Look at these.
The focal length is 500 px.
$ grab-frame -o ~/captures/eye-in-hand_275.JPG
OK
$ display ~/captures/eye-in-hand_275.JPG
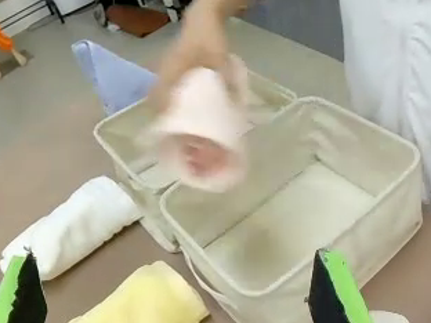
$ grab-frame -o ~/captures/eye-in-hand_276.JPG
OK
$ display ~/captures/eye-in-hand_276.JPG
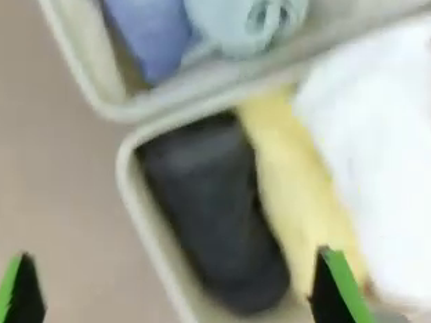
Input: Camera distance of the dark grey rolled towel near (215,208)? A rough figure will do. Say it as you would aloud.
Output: thirty-nine centimetres
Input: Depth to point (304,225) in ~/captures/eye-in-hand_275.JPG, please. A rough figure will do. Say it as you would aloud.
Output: seventy-two centimetres
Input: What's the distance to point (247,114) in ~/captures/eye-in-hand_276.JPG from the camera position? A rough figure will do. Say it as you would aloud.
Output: thirty-eight centimetres
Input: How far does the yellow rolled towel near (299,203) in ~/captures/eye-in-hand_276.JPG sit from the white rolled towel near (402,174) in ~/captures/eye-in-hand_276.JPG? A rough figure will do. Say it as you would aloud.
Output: nine centimetres
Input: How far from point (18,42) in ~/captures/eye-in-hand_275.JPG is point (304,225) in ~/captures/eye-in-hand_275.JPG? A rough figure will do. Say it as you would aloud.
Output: four hundred centimetres
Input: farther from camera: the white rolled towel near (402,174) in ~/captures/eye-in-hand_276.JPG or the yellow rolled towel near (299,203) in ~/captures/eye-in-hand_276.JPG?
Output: the yellow rolled towel
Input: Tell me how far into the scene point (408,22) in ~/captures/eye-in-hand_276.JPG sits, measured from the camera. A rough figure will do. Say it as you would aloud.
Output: thirty centimetres
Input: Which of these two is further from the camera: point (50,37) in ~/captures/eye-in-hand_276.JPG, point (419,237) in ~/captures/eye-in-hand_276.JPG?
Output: point (50,37) in ~/captures/eye-in-hand_276.JPG
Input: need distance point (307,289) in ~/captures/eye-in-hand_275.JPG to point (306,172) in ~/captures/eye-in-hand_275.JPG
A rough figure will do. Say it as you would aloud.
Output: twenty-eight centimetres
